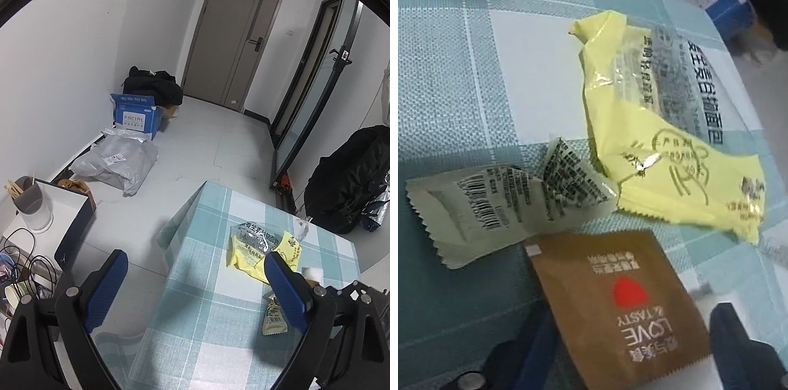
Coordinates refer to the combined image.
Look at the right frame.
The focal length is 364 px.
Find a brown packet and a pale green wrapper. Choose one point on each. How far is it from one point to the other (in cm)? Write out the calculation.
Brown packet: pixel (621, 308), depth ≈ 11.8 cm
Pale green wrapper: pixel (503, 208), depth ≈ 11.6 cm
Gap across the image ≈ 5.2 cm
Depth gap = 11.8 − 11.6 = 0.2 cm
Straight-line distance = √(gap across the image² + depth gap²) = √(5.2² + 0.2²) = 5.2 cm
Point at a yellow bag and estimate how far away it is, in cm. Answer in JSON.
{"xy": [662, 138], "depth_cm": 16.9}
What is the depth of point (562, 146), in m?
0.121
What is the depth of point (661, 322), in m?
0.123
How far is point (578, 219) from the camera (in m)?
0.124
